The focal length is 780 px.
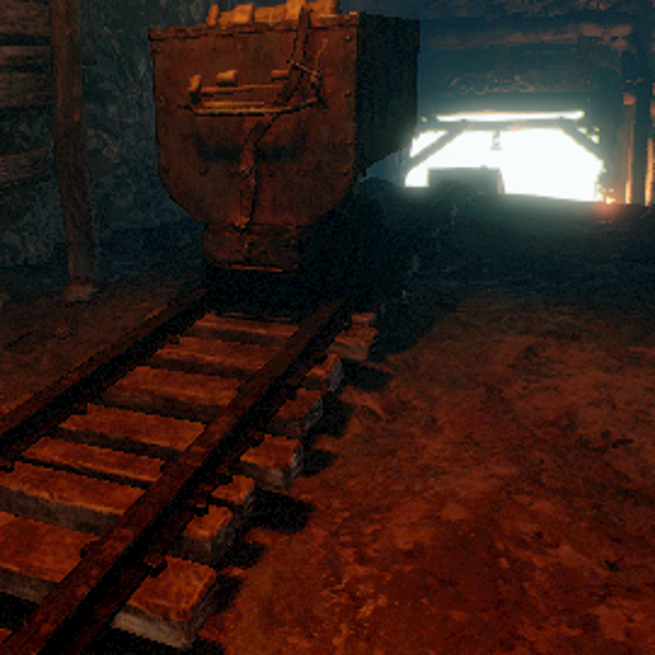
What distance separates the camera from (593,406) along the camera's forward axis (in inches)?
145

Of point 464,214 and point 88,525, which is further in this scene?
point 464,214

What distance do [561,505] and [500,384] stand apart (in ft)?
3.47

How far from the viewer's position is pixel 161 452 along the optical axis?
2714mm

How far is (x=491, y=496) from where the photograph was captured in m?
2.90

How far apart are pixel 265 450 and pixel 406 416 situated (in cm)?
117

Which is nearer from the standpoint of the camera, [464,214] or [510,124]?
[464,214]

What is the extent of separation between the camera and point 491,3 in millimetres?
13372

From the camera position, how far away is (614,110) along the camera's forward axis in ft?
50.5

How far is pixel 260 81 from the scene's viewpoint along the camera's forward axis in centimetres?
352

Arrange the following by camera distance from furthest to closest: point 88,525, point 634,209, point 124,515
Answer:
point 634,209, point 88,525, point 124,515

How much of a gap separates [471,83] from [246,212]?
47.3ft

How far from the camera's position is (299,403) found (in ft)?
9.97

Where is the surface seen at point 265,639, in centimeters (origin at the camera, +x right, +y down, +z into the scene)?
(-19, 83, 216)

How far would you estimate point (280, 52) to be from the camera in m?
3.46

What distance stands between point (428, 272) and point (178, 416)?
358cm

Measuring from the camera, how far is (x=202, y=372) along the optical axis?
348 cm

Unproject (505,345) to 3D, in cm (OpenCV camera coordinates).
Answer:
(85, 8, 427)

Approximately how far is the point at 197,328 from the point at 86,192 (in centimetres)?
217

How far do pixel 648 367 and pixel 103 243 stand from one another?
4713 millimetres

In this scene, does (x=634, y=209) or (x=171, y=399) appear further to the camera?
(x=634, y=209)

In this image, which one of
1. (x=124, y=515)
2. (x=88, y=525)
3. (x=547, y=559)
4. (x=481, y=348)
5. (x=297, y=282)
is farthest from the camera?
(x=297, y=282)

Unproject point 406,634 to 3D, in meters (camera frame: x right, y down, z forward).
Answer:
(0.18, 0.80, 2.21)
